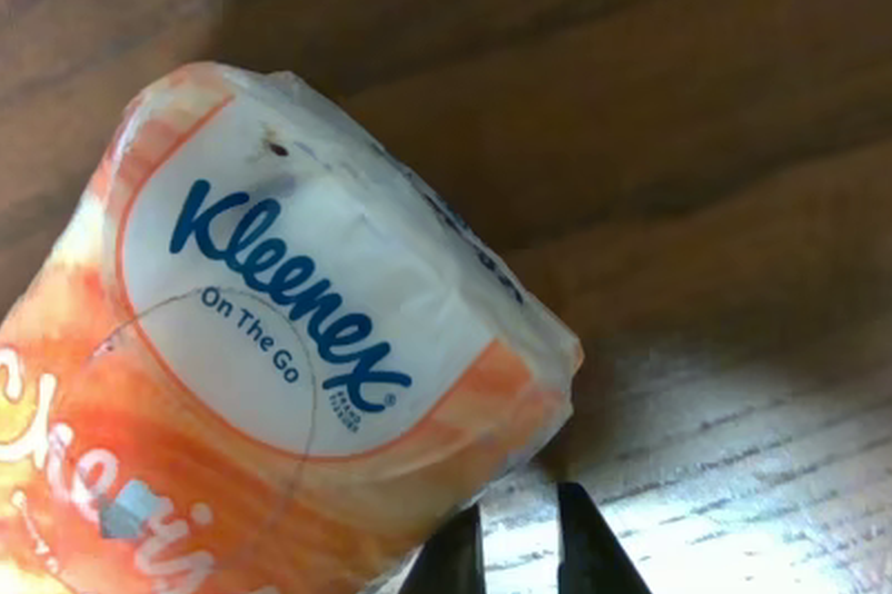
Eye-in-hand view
Distance between end-effector fingertips and the orange Kleenex tissue pack? Use mm.
43 millimetres

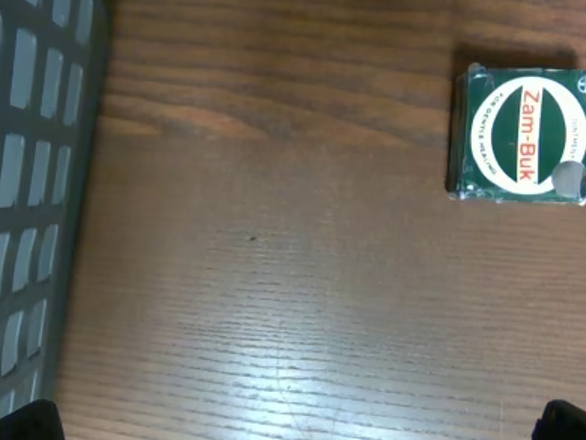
Distance between end-effector fingertips and the green Zam-Buk tin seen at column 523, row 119? Use mm.
202 millimetres

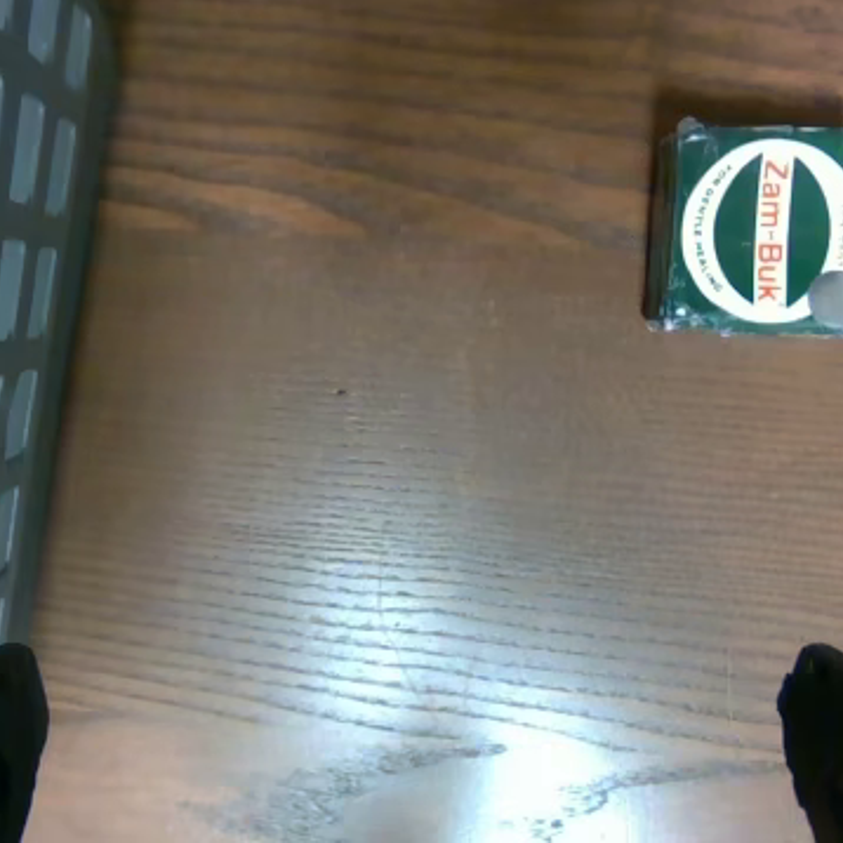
Distance between end-effector fingertips and the green Zam-Buk tin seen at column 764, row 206? Use mm.
202 millimetres

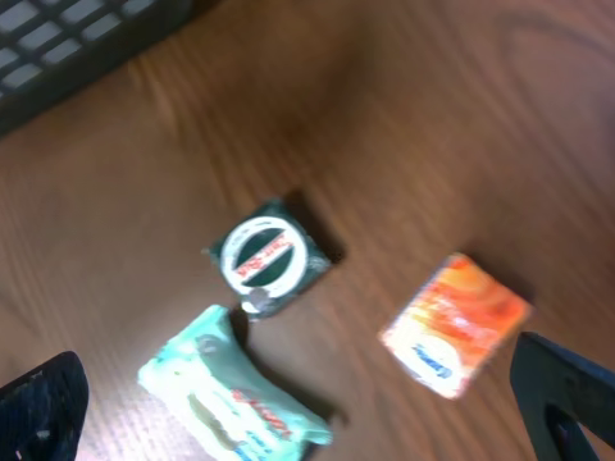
Distance between end-effector fingertips and the orange Kleenex tissue pack? Use mm.
183 millimetres

